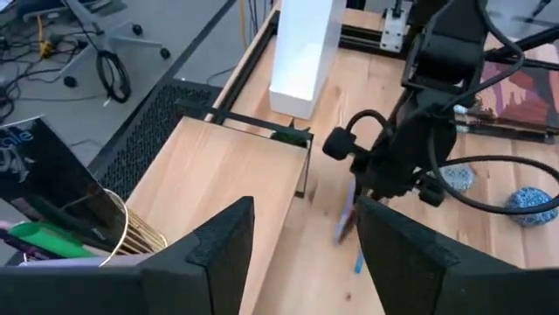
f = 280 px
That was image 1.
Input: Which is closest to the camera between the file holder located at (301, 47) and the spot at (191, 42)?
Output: the file holder located at (301, 47)
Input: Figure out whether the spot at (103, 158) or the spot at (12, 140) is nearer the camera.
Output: the spot at (12, 140)
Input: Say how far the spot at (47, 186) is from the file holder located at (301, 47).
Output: 44.3 cm
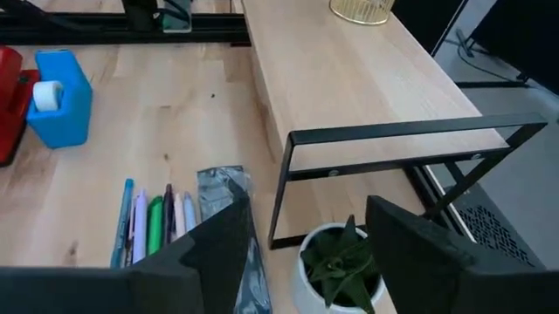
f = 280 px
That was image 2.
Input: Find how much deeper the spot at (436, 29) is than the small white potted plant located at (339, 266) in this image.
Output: 138.1 cm
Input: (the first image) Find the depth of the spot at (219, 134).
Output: 40.5 cm
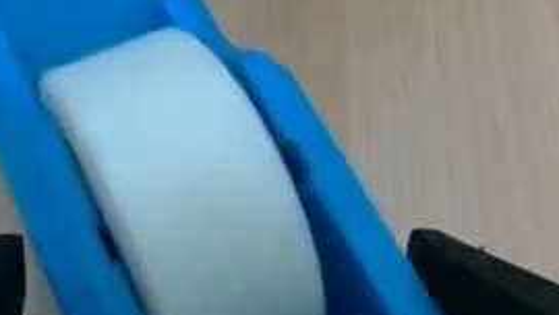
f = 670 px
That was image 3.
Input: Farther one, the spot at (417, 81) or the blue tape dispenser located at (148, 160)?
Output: the spot at (417, 81)
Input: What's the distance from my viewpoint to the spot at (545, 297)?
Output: 8.7 cm
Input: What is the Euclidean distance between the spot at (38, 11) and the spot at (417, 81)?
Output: 9.2 cm
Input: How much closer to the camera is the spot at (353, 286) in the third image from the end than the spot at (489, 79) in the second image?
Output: 173.7 cm
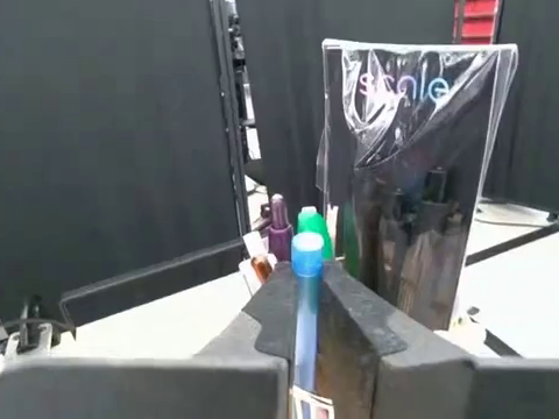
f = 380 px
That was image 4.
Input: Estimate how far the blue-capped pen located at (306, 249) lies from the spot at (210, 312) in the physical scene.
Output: 22.5 cm
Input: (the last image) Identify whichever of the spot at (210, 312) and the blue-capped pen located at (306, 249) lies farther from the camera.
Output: the spot at (210, 312)
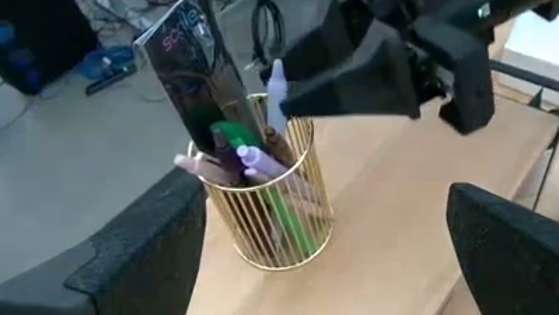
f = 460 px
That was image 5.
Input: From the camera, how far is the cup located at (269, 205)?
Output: 28.5 cm
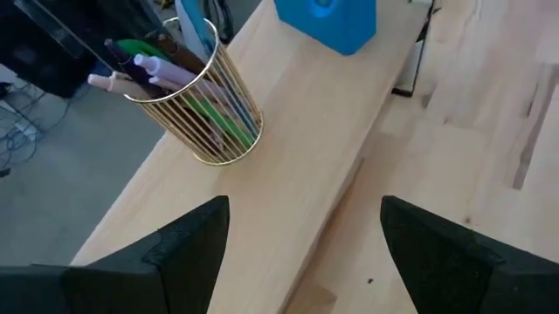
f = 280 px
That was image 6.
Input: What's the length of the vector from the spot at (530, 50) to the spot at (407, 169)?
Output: 25.2 cm
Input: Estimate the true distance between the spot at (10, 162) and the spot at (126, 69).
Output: 250.8 cm
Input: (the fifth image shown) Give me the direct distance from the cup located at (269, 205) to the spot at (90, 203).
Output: 165.2 cm
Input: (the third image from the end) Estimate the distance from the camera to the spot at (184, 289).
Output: 33.5 cm
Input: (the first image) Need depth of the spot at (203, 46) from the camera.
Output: 200.3 cm
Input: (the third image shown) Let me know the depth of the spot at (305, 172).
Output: 9.0 cm
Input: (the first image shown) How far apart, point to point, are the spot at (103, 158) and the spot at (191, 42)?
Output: 102.6 cm
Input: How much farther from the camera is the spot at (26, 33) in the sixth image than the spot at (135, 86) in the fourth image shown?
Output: 69.0 cm
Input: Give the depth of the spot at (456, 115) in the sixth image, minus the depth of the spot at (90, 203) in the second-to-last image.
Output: -138.4 cm
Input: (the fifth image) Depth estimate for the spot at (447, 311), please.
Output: 43.3 cm
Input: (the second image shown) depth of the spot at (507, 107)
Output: 196.1 cm
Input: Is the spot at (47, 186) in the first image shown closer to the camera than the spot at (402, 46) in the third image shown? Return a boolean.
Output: false
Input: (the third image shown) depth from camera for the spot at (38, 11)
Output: 10.3 cm
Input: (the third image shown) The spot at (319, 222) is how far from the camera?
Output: 8.9 cm
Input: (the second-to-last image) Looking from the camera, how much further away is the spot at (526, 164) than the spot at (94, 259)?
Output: 27.5 cm
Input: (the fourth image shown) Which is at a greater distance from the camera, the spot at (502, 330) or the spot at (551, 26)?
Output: the spot at (551, 26)
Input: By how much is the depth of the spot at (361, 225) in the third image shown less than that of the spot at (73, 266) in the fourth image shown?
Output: 104.4 cm
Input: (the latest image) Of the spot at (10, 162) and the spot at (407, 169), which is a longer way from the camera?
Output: the spot at (10, 162)
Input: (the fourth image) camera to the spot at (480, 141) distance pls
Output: 10.5 cm
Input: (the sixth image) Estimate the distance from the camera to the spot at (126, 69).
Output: 15.9 cm
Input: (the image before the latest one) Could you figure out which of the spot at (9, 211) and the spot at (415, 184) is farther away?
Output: the spot at (9, 211)
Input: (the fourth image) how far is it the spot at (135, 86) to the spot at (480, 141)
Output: 108.9 cm
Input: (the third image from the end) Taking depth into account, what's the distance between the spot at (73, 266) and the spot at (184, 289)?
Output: 97.4 cm
